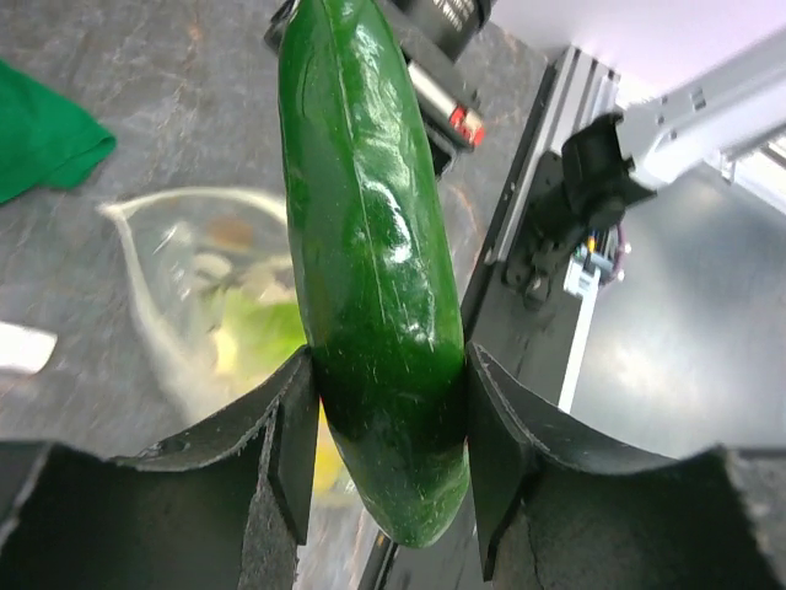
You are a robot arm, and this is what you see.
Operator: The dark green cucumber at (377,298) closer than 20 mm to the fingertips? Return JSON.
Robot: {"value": false}
